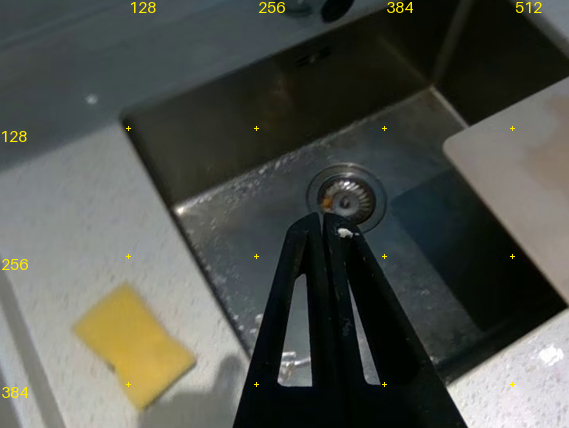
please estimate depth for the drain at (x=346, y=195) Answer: 74 cm
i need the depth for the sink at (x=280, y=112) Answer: 67 cm
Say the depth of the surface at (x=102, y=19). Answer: 54 cm
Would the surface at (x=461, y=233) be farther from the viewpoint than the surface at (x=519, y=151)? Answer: Yes
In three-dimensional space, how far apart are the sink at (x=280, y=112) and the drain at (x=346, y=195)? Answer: 15 cm
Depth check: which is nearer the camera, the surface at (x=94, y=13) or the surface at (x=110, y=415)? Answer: The surface at (x=110, y=415)
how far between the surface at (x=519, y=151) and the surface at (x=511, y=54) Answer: 22 cm
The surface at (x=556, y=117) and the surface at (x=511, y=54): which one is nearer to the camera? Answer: The surface at (x=556, y=117)
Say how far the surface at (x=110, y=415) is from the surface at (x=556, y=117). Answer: 50 cm
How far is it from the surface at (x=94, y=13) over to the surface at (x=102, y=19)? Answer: 1 cm
